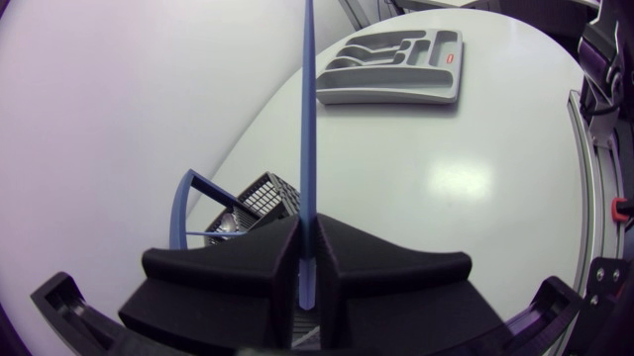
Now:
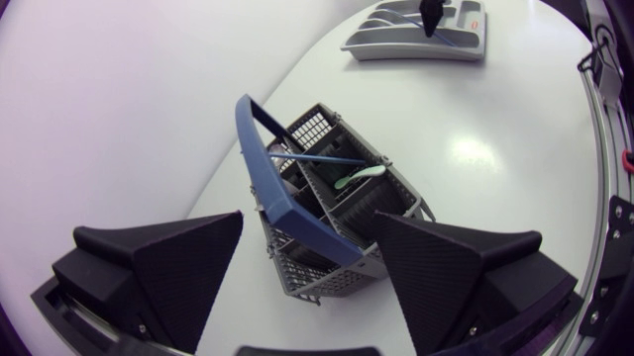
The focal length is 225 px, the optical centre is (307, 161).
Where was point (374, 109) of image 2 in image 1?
[337, 164]
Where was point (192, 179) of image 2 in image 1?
[165, 225]
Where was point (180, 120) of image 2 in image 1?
[150, 167]
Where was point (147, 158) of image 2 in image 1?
[120, 204]
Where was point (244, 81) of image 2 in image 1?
[212, 126]
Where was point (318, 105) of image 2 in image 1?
[266, 174]
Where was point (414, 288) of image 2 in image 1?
on the gripper
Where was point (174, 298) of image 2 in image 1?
on the gripper
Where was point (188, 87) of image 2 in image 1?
[157, 133]
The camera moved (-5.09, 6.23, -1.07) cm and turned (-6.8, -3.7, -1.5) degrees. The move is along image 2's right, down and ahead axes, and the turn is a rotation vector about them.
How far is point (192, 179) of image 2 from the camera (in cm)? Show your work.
Match in image 1: (165, 225)
Lens distortion: too large to triangulate
Estimated depth ≈ 65.1 cm
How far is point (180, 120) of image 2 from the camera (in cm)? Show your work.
Match in image 1: (150, 167)
Lens distortion: too large to triangulate
Estimated depth ≈ 58.8 cm
